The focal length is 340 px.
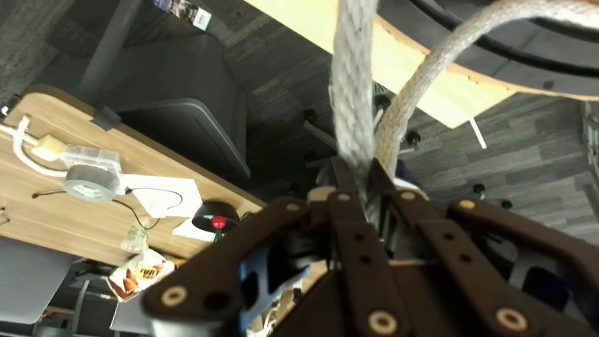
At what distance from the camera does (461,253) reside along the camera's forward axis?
0.089 meters

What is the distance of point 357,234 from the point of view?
0.319 feet

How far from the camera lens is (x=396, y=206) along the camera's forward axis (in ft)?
0.408

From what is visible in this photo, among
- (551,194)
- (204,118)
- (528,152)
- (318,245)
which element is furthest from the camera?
(551,194)

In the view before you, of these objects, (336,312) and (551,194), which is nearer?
(336,312)

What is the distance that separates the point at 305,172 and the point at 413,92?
2221 mm

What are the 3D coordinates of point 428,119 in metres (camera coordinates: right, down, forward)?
(0.706, -0.280, 1.893)

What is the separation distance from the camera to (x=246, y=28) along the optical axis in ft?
4.768

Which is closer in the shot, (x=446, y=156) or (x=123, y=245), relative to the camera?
(x=123, y=245)

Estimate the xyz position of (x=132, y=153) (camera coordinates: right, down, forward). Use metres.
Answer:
(-0.449, -0.045, 0.919)

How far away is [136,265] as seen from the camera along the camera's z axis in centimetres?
146.8

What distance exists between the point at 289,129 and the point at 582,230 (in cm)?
276.7

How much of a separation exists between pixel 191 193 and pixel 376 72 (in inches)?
31.16

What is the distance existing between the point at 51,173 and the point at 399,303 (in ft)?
3.821

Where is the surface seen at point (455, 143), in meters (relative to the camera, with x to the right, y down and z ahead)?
(0.925, -0.162, 2.058)

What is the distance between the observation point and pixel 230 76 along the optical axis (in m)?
1.637

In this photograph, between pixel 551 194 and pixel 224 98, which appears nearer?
pixel 224 98

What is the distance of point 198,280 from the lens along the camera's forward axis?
8.6cm

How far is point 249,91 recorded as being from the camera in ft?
5.799

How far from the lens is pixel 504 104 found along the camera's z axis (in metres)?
1.760

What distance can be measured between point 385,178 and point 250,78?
5.370 feet

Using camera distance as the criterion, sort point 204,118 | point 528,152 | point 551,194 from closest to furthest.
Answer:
1. point 204,118
2. point 528,152
3. point 551,194

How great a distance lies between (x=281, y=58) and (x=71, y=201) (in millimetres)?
1014
